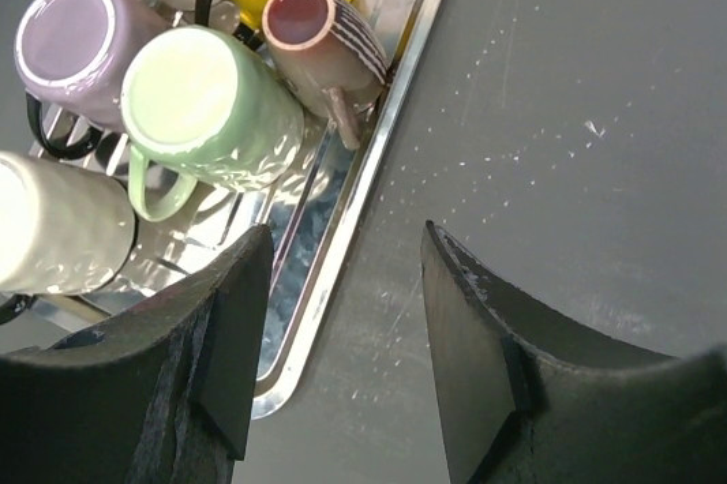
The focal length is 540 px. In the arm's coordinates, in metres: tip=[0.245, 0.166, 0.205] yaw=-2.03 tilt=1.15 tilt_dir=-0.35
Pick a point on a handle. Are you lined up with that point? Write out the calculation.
Handle: pixel (156, 213)
Going straight down, the gripper lands at: (422, 276)
Gap right in the picture: about -0.172 m
Gap up in the picture: about 0.040 m
Picture right, in the arm's axes = (cos(yaw), sin(yaw)) = (cos(-2.03), sin(-2.03)) = (-0.443, -0.896)
Picture up, in the arm's axes = (-sin(yaw), cos(yaw)) = (0.896, -0.443)
Move = gap right * picture right + gap up * picture up = -0.172 * (-0.443, -0.896) + 0.040 * (0.896, -0.443) = (0.112, 0.136) m
Target = tip + move = (0.245, 0.166) + (0.112, 0.136) = (0.357, 0.302) m
Length of the move = sqrt(0.112^2 + 0.136^2) = 0.176 m
Lined up (within 0.02 m)? 0.176 >= 0.02, so no
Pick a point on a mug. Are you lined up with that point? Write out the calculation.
Mug: pixel (210, 115)
Going straight down, the gripper lands at: (422, 276)
Gap right in the picture: about -0.100 m
Gap up in the picture: about 0.080 m
Picture right, in the arm's axes = (cos(yaw), sin(yaw)) = (cos(-2.03), sin(-2.03)) = (-0.443, -0.896)
Picture up, in the arm's axes = (-sin(yaw), cos(yaw)) = (0.896, -0.443)
Move = gap right * picture right + gap up * picture up = -0.100 * (-0.443, -0.896) + 0.080 * (0.896, -0.443) = (0.116, 0.054) m
Target = tip + move = (0.245, 0.166) + (0.116, 0.054) = (0.361, 0.220) m
Length of the move = sqrt(0.116^2 + 0.054^2) = 0.128 m
Lined up (within 0.02 m)? 0.128 >= 0.02, so no
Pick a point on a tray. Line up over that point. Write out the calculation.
Tray: pixel (313, 207)
Going straight down, the gripper lands at: (422, 276)
Gap right in the picture: about -0.070 m
Gap up in the picture: about 0.045 m
Picture right, in the arm's axes = (cos(yaw), sin(yaw)) = (cos(-2.03), sin(-2.03)) = (-0.443, -0.896)
Picture up, in the arm's axes = (-sin(yaw), cos(yaw)) = (0.896, -0.443)
Move = gap right * picture right + gap up * picture up = -0.070 * (-0.443, -0.896) + 0.045 * (0.896, -0.443) = (0.071, 0.043) m
Target = tip + move = (0.245, 0.166) + (0.071, 0.043) = (0.316, 0.209) m
Length of the move = sqrt(0.071^2 + 0.043^2) = 0.083 m
Lined up before the move (within 0.02 m)? 0.083 >= 0.02, so no
